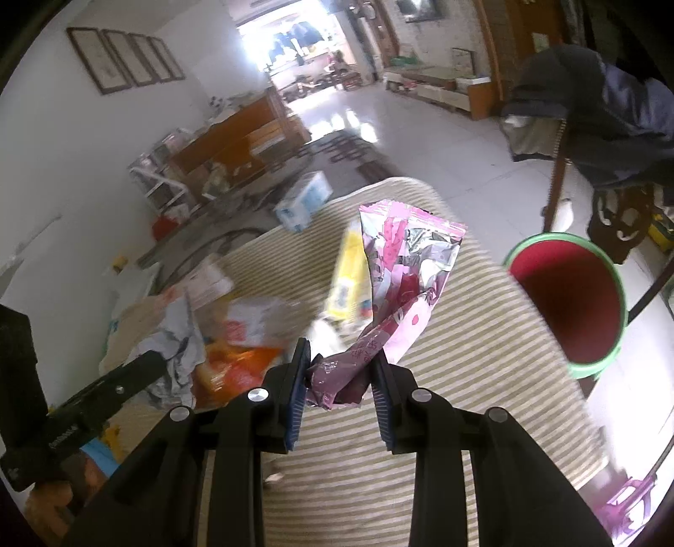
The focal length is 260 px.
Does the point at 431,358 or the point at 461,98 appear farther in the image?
the point at 461,98

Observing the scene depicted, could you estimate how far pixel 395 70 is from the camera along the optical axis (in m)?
2.540

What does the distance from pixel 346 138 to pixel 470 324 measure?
57.1 cm

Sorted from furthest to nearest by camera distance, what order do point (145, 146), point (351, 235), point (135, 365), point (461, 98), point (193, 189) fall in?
point (461, 98) → point (145, 146) → point (193, 189) → point (351, 235) → point (135, 365)

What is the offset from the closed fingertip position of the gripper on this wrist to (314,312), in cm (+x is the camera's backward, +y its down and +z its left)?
(-19.2, 0.0, 3.0)

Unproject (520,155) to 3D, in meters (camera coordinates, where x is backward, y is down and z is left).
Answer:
(-0.520, -0.354, -0.506)

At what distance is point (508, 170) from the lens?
132.8cm

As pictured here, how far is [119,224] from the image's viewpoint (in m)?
0.750

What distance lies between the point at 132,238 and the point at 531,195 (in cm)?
205.7

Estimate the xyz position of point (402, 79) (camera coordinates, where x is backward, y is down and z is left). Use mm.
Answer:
(-2464, -2605, -823)

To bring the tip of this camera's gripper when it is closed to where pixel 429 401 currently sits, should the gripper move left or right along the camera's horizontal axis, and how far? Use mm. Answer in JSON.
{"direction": "right", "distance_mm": 28}

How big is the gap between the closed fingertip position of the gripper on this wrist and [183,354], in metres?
0.109

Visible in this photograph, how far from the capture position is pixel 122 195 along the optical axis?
79.4 centimetres

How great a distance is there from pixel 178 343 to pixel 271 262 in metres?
0.270

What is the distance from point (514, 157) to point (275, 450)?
825 mm

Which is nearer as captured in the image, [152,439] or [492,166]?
[152,439]

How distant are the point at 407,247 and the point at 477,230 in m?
1.265

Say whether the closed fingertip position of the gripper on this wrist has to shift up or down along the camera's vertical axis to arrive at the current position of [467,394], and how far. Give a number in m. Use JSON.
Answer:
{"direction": "down", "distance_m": 0.065}

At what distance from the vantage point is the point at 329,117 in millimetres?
3040

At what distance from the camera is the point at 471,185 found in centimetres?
136.9

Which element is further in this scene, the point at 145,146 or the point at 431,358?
the point at 145,146

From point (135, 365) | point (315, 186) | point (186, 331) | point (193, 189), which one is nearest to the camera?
point (135, 365)

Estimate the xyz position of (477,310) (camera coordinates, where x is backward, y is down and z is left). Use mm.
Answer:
(-242, 28, -146)

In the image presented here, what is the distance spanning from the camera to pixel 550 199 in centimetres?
43.8

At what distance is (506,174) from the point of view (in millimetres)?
1313

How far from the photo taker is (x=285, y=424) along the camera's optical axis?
0.224 ft

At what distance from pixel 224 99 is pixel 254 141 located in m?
3.034
